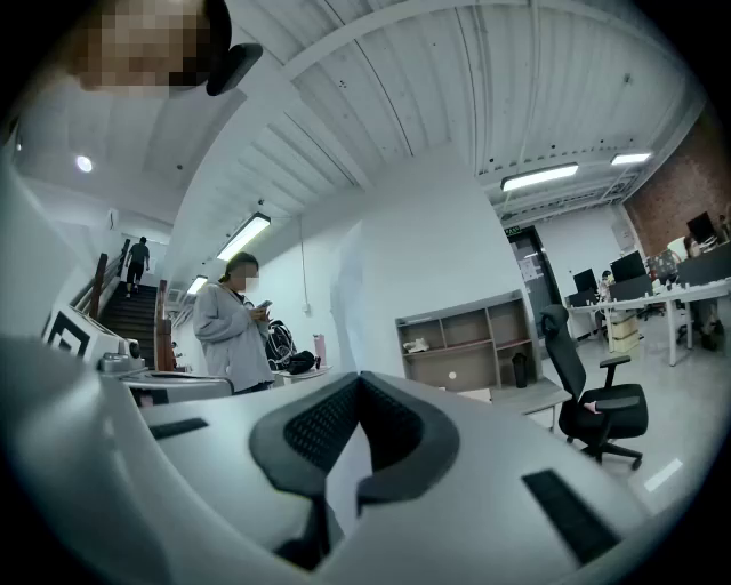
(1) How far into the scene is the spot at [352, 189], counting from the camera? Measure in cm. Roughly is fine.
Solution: roughly 180 centimetres
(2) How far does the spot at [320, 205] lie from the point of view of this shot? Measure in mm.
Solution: roughly 2008 millimetres
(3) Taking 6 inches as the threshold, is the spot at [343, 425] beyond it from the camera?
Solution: no
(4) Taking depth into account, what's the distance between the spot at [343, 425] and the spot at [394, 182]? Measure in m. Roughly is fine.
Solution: roughly 1.91 metres
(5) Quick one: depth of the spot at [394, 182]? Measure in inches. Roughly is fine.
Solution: roughly 61 inches
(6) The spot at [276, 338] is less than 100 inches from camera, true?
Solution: yes
